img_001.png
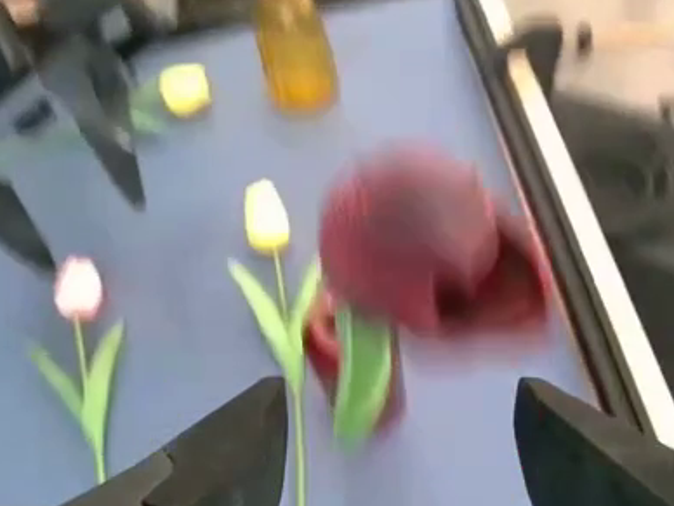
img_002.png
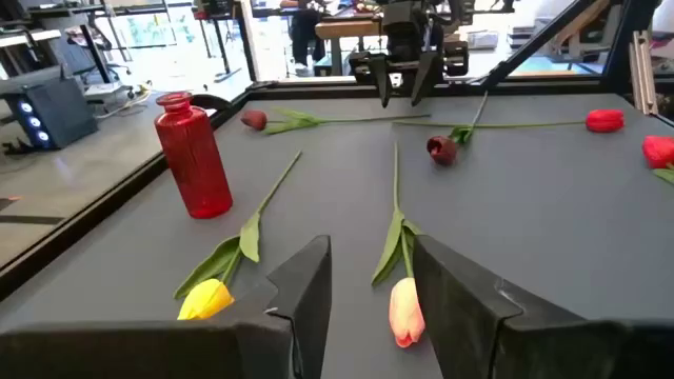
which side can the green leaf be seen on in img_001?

left

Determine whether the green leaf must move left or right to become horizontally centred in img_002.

right

